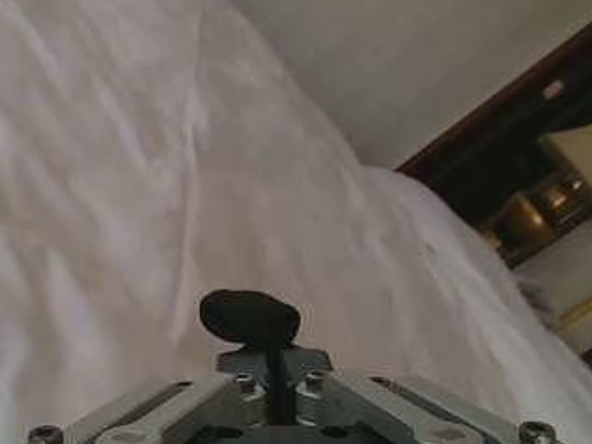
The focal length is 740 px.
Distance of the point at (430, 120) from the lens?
Roughly 385.5 centimeters.
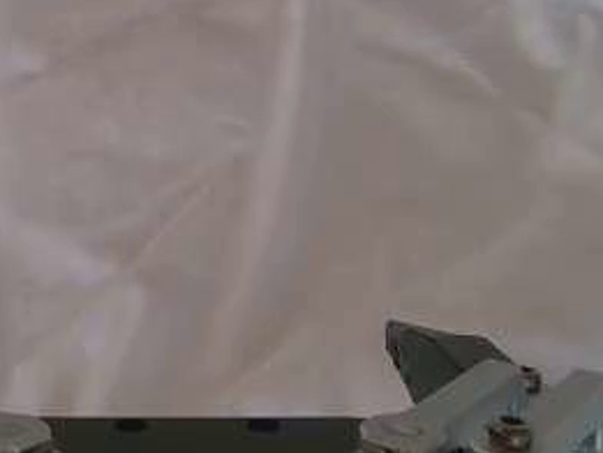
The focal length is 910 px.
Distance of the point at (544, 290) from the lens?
Roughly 30.0 centimeters.
